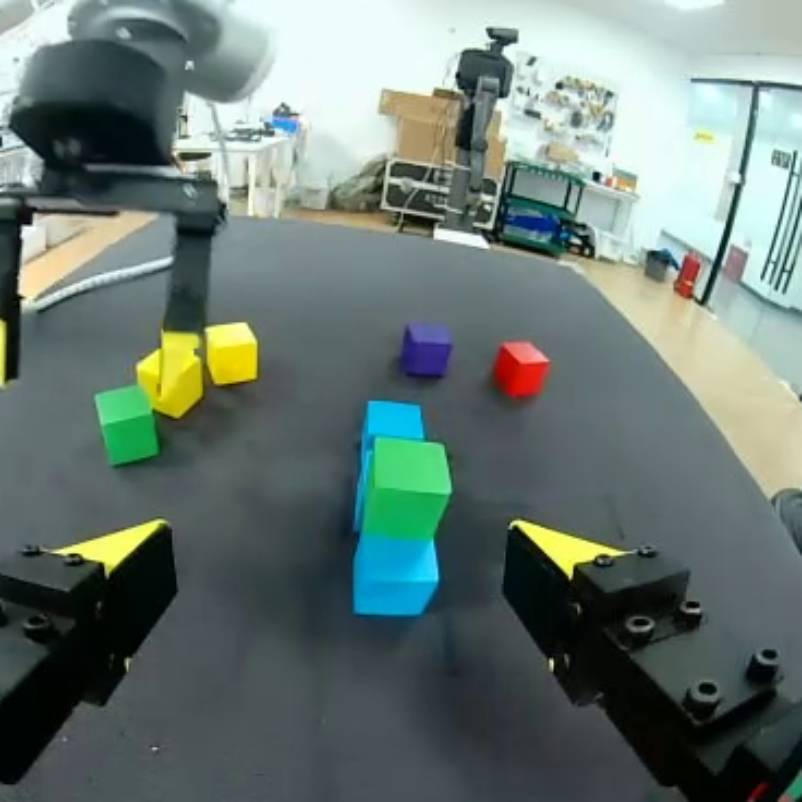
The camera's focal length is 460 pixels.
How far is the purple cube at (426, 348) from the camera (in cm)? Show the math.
Physical size ≈ 4.1 cm
Opposite edges: (426, 323), (426, 378)
Size in pixels = 378 - 323 = 55 px
Distance from the camera = focal length × physical size / size in pixels = 460 × 4.1 / 55 = 34.3 cm
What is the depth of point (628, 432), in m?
0.315
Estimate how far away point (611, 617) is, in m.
0.061
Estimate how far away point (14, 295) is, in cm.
18.8
